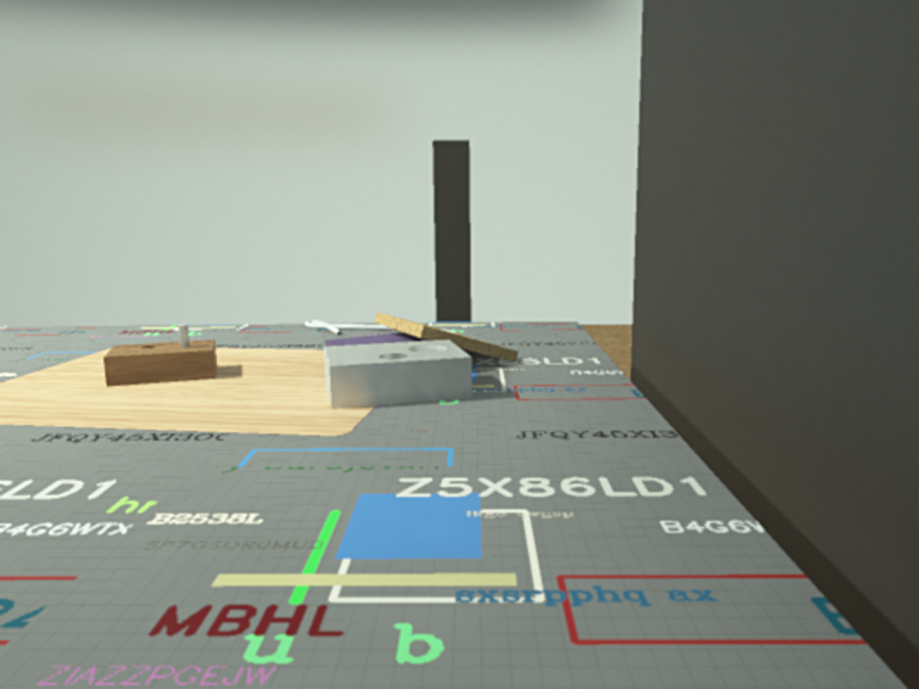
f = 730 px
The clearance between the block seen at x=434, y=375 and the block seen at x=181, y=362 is 111 millimetres.
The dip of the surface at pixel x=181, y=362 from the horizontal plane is 90°.
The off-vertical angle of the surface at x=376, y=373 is 0°.
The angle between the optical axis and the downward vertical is 79°.
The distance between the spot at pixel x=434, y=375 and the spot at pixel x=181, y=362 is 247 millimetres.
